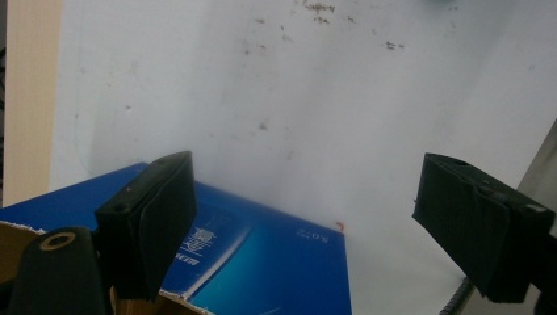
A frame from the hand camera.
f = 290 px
(1) Is the distance from the camera to the surface at (527, 49) smaller than the distance from the camera to the surface at (107, 110)? (Y/N)
Solution: Y
(2) The surface at (493, 205) is how far from the camera? Roughly is fine.
Solution: 3 inches
(3) Work out whether the surface at (494, 55) or the surface at (41, 93) is the more distant one.
Solution: the surface at (41, 93)
(4) I'd like the distance from the camera to the surface at (382, 97). Roughly is fine.
Solution: 11 inches
(5) Depth of the surface at (329, 91) from the viewer? Roughly is fine.
Solution: 11 inches
(6) Distance between the surface at (493, 205) and the surface at (382, 97) please
Roughly is fine.
Solution: 9 inches
(7) Please estimate how far the surface at (107, 110) lies from the surface at (527, 49). Roughly is fine.
Solution: 17 inches
